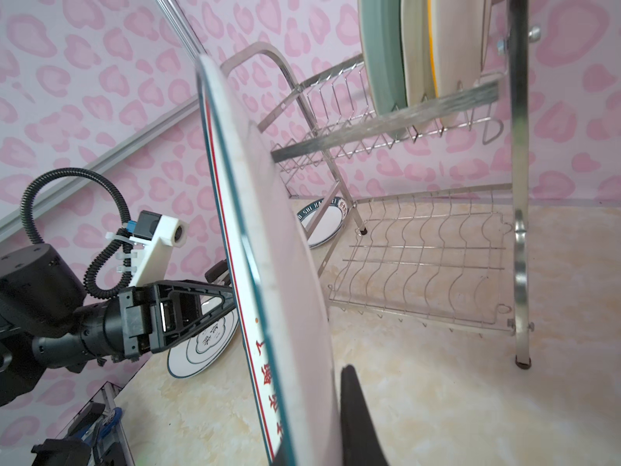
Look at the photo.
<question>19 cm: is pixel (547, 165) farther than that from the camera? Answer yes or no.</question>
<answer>Yes</answer>
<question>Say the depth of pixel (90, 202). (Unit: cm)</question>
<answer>Roughly 66.3 cm</answer>
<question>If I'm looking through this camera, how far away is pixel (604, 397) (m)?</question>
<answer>Roughly 0.253 m</answer>
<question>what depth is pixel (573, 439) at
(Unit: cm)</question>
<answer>Roughly 24.5 cm</answer>
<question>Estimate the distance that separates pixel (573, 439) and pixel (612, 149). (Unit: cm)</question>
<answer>Roughly 38.5 cm</answer>
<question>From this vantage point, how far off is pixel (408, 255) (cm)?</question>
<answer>Roughly 51.2 cm</answer>
